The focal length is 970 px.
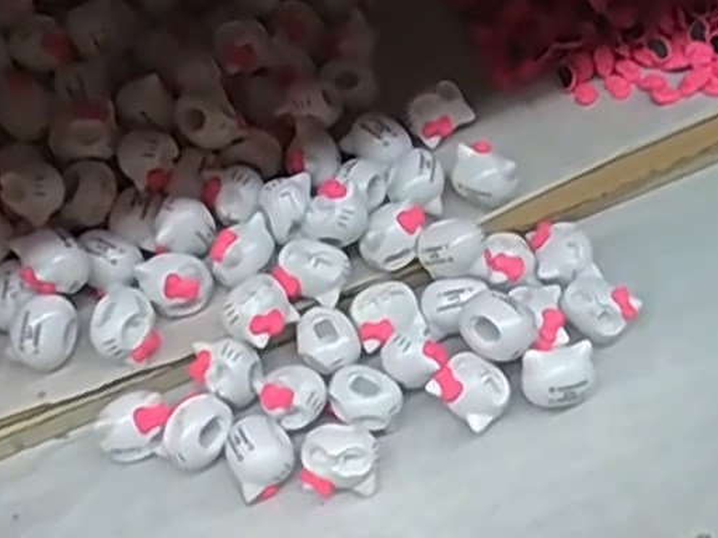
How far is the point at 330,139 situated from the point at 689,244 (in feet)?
0.481

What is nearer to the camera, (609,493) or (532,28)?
(609,493)

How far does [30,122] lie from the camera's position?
0.369 meters

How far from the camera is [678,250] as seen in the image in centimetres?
37.2

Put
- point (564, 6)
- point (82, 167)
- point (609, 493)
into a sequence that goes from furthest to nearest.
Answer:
point (564, 6) > point (82, 167) > point (609, 493)

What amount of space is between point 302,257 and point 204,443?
72mm

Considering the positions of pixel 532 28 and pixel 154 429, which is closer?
pixel 154 429

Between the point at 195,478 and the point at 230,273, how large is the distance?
0.072 metres

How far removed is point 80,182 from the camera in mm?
359

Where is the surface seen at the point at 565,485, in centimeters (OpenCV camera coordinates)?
(6.9, 7.3, 32.2)

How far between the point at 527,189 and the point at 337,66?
96mm

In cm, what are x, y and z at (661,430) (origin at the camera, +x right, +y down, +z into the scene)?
(10.5, 5.6, 33.2)

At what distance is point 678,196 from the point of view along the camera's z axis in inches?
15.39

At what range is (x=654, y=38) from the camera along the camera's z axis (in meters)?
0.411

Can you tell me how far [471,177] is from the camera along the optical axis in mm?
364

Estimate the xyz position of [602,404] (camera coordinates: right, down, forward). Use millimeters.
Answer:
(86, 48, 338)

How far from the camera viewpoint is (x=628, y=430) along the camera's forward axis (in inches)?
13.08

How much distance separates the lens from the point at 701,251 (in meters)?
0.373

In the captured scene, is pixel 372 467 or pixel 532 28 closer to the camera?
pixel 372 467

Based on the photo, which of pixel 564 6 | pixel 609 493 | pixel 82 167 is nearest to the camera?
pixel 609 493

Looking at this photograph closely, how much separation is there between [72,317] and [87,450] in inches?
1.84

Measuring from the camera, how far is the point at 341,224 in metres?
0.339

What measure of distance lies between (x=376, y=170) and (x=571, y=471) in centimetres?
13.3
